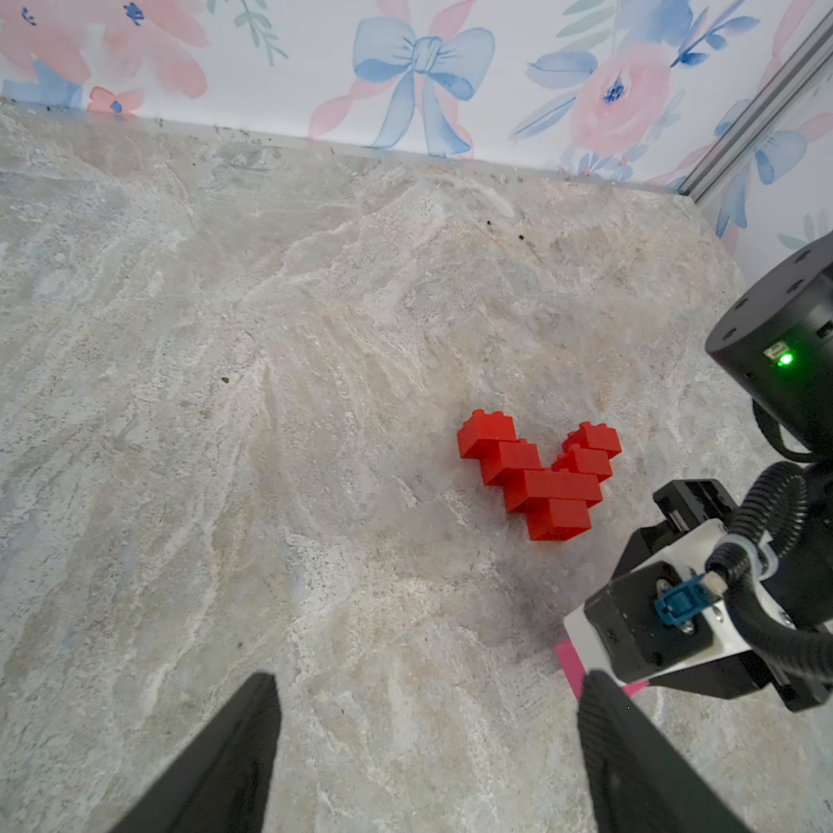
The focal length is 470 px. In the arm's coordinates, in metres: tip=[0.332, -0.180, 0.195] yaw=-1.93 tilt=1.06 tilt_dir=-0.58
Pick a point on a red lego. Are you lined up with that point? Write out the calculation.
Red lego: pixel (554, 495)
Spot straight below the gripper: (307, 713)
Offset right in the picture: about 0.146 m
Offset up in the picture: about 0.120 m
Picture right, in the arm's axes = (cos(yaw), sin(yaw)) = (cos(-1.93), sin(-1.93)) = (-0.352, -0.936)
Picture up, in the arm's axes = (-sin(yaw), cos(yaw)) = (0.936, -0.352)
Move = offset right * picture right + offset up * picture up = 0.146 * (-0.352, -0.936) + 0.120 * (0.936, -0.352) = (0.061, -0.179) m
Target = tip + move = (0.332, -0.180) + (0.061, -0.179) = (0.393, -0.359) m
Length of the move = sqrt(0.061^2 + (-0.179)^2) = 0.189 m
Lined up (within 0.02 m)? 0.189 >= 0.02, so no
